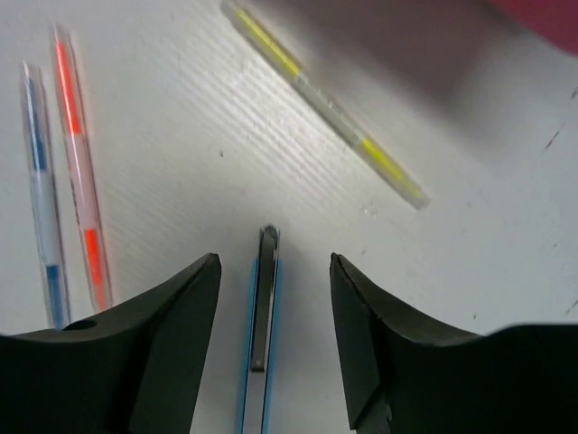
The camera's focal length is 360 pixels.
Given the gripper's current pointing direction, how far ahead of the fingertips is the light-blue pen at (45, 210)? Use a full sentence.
Along the tool axis, the light-blue pen at (45, 210) sits beyond the tool tip by 1.5 inches.
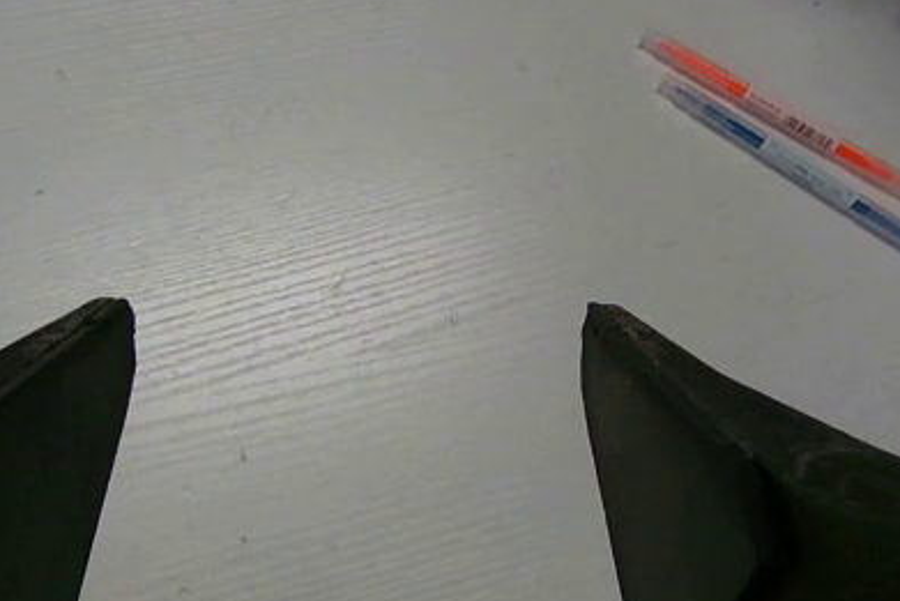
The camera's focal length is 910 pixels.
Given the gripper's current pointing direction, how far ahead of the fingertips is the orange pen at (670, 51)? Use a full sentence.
Along the tool axis, the orange pen at (670, 51) sits beyond the tool tip by 9.7 inches.
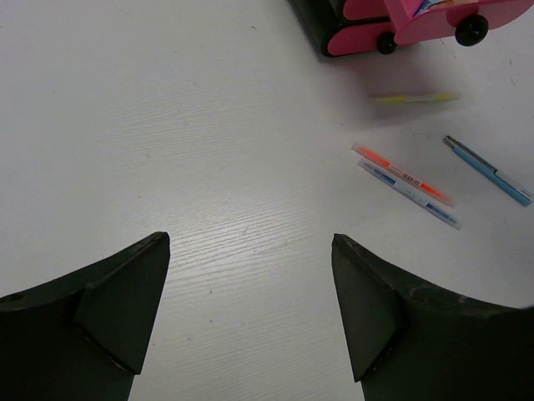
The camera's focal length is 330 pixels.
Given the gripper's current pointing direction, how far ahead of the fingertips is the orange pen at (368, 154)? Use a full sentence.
Along the tool axis, the orange pen at (368, 154) sits beyond the tool tip by 9.6 inches.
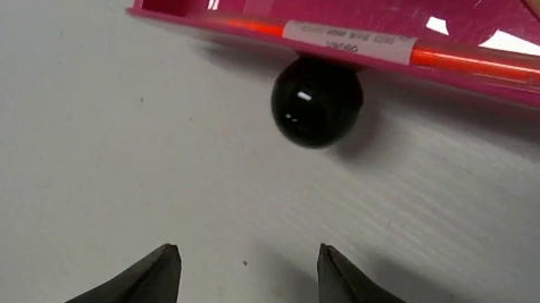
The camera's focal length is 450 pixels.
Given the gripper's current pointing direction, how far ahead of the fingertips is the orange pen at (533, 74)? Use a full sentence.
Along the tool axis, the orange pen at (533, 74) sits beyond the tool tip by 1.0 inches.
